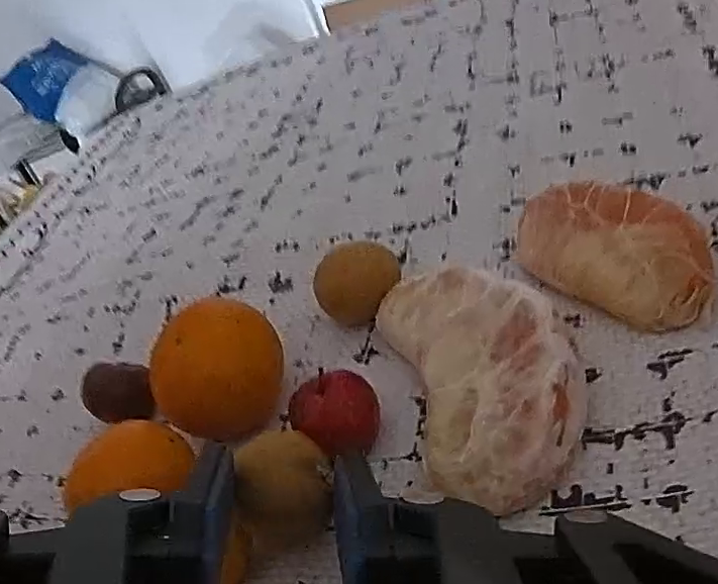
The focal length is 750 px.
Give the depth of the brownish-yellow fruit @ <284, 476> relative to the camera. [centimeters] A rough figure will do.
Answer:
17 cm
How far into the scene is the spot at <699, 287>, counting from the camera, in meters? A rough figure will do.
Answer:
0.18 m
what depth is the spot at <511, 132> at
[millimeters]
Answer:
289 mm
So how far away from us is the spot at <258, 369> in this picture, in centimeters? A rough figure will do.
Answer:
21 cm
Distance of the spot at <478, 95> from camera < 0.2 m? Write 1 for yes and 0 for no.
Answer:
0
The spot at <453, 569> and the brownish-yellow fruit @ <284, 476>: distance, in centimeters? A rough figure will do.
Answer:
9 cm
